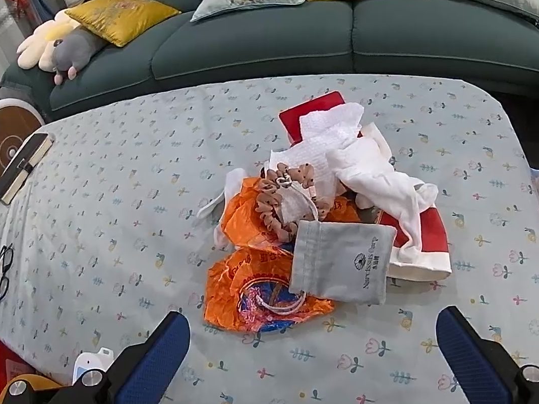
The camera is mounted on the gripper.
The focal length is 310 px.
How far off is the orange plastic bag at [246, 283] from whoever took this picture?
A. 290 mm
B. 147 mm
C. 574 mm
A. 290 mm
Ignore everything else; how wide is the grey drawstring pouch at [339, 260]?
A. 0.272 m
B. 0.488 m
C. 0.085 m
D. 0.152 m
C. 0.085 m
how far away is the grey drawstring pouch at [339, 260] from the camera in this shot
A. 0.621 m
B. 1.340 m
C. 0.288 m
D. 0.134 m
C. 0.288 m
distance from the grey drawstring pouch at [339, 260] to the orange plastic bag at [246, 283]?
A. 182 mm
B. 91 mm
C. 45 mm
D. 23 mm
B. 91 mm
